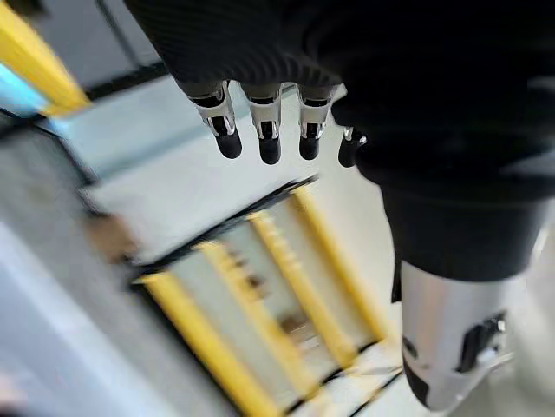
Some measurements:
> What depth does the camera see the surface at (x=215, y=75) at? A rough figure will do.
8 centimeters
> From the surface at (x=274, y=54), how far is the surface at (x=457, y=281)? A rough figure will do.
7 centimeters
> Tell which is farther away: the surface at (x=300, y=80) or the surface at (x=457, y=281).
the surface at (x=300, y=80)
